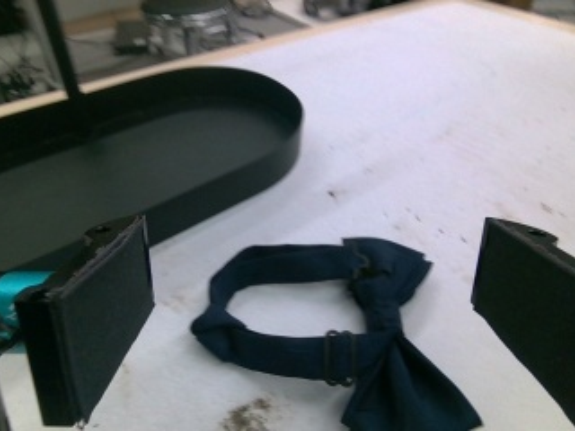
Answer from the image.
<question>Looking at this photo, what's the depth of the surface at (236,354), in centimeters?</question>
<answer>~17.9 cm</answer>
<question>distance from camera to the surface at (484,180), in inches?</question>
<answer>~11.5 in</answer>
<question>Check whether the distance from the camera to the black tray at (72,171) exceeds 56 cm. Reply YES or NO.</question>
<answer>NO</answer>
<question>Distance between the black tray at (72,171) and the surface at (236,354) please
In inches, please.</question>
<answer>~7.6 in</answer>
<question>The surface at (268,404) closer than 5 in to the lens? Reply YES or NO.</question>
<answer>NO</answer>
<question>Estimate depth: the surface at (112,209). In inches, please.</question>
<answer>~9.9 in</answer>
